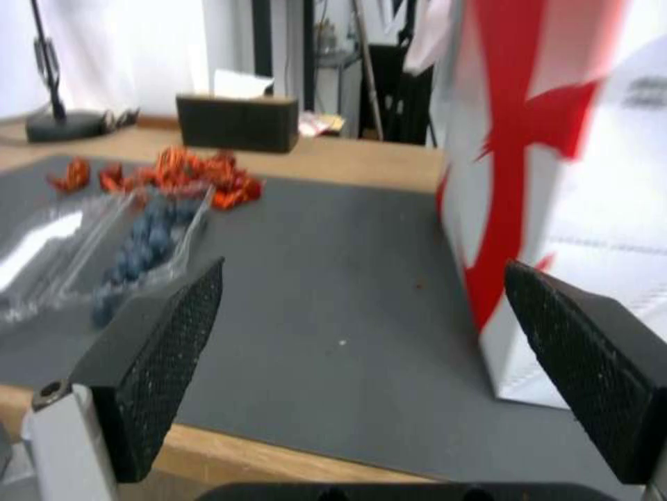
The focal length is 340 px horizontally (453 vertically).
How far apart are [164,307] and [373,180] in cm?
52.5

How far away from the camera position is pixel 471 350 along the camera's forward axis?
0.277 meters

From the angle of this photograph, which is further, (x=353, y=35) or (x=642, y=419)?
(x=353, y=35)

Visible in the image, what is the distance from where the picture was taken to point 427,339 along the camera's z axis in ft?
0.935

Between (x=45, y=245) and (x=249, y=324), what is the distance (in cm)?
21.1

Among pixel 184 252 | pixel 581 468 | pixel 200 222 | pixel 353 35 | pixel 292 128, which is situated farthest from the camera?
pixel 353 35

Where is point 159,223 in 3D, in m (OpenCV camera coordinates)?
(-0.200, -0.026, 0.387)

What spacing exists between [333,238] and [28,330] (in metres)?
0.298

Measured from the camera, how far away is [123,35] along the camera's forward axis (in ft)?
2.653

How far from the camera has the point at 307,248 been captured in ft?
1.315

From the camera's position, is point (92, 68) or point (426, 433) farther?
point (92, 68)

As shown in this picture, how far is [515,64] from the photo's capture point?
0.724ft

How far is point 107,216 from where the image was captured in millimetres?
372

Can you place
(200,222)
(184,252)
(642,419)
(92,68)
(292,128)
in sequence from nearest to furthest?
(642,419)
(184,252)
(200,222)
(292,128)
(92,68)

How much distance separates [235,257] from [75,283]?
0.146 metres

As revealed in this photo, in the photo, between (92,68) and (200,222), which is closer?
(200,222)

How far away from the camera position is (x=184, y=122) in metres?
0.684

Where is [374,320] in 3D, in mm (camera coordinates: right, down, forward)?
(38, 46, 304)

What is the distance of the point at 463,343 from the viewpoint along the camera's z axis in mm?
282

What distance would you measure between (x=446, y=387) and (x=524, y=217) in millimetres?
105

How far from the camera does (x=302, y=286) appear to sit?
1.120 ft

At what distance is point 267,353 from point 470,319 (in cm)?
18.3

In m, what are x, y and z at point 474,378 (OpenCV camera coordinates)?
(0.108, 0.071, 0.254)
